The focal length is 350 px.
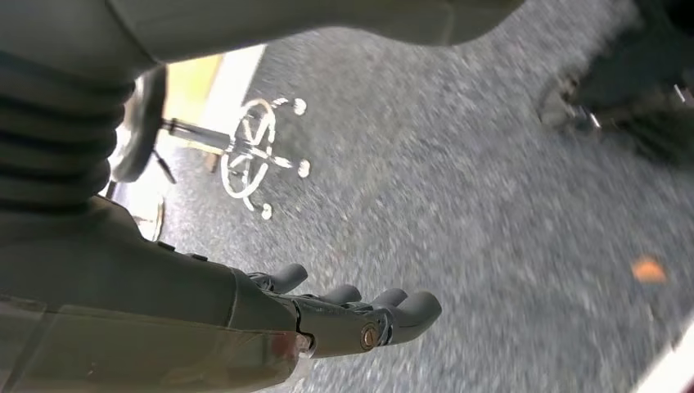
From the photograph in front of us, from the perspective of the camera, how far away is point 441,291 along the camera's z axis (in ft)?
1.79

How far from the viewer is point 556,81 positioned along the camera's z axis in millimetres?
469

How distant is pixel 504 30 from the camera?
1.754 ft

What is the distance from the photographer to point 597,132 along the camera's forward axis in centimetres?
42.8
